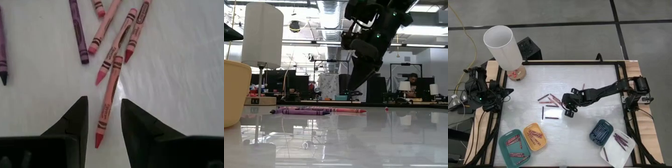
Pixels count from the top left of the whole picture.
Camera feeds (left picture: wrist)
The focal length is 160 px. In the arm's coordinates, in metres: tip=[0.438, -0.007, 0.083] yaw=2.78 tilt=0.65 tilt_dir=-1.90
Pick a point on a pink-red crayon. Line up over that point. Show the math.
Pink-red crayon: pixel (109, 95)
Where the gripper would land: (101, 111)
Offset right in the picture ~ 0.008 m
Offset up in the picture ~ 0.015 m
Picture right, in the arm's axes = (cos(yaw), sin(yaw)) = (cos(2.78), sin(2.78)) = (-0.935, 0.354)
Picture up, in the arm's axes = (-sin(yaw), cos(yaw)) = (-0.354, -0.935)
Move = offset right * picture right + offset up * picture up = 0.008 * (-0.935, 0.354) + 0.015 * (-0.354, -0.935) = (-0.013, -0.011) m
Target = tip + move = (0.438, -0.007) + (-0.013, -0.011) = (0.425, -0.018) m
Length of the move = sqrt((-0.013)**2 + (-0.011)**2) = 0.017 m
Lined up before the move (within 0.02 m)? 0.017 < 0.02, so yes
